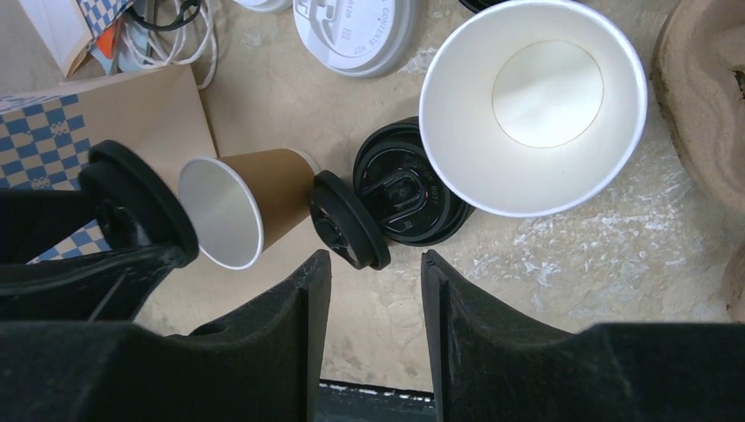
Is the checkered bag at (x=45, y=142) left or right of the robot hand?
Left.

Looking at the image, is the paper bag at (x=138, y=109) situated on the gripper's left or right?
Left.

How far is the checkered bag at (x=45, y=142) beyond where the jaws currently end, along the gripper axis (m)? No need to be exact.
0.14 metres.

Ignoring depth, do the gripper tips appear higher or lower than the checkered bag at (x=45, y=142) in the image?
Lower.

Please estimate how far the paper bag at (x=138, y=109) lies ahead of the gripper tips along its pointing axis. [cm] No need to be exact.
20 centimetres.

